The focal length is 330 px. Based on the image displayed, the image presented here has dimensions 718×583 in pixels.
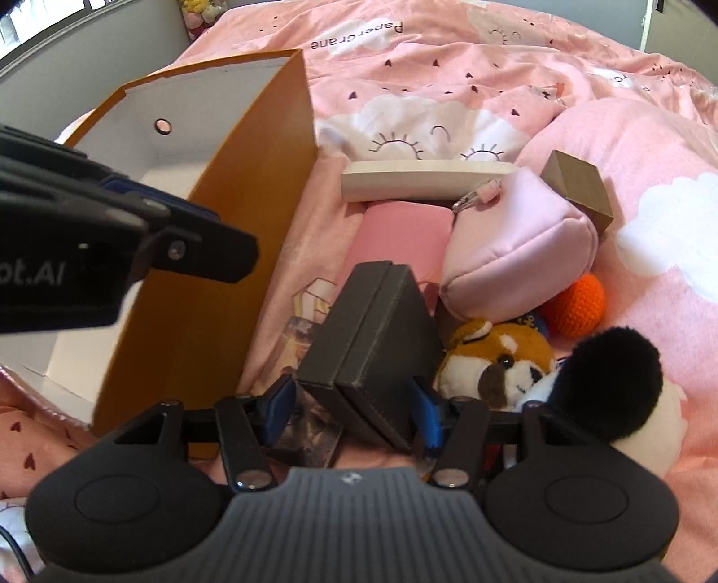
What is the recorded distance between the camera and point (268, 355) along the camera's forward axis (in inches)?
8.15

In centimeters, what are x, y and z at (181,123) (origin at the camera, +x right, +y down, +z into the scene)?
(-18.8, -19.6, 29.1)

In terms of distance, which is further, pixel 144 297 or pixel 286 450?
pixel 286 450

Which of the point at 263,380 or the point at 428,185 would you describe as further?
the point at 428,185

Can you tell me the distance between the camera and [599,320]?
16.7cm

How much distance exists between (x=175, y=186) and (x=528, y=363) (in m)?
0.360

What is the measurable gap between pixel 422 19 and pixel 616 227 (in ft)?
1.769

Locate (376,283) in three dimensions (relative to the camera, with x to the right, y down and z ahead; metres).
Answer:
(0.010, -0.010, 0.156)

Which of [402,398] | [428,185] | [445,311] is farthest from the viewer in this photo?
[428,185]

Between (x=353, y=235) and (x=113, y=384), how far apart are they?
0.201m

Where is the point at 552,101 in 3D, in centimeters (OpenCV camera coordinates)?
(26.3, -26.9, 32.9)

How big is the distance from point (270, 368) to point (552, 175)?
23.4cm

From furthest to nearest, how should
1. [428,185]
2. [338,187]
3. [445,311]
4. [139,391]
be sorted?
[338,187]
[428,185]
[445,311]
[139,391]

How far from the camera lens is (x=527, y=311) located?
172 millimetres

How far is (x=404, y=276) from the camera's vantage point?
155mm

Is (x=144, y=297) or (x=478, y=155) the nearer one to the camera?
(x=144, y=297)

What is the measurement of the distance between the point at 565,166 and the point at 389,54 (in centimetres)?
37.0

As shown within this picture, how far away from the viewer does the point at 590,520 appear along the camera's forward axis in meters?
0.038

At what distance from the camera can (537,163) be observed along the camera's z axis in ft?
0.855

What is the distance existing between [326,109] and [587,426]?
36.8 cm

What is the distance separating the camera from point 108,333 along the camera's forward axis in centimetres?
22.7

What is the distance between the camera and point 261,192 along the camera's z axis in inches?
8.00

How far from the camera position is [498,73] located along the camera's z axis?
37.4 cm
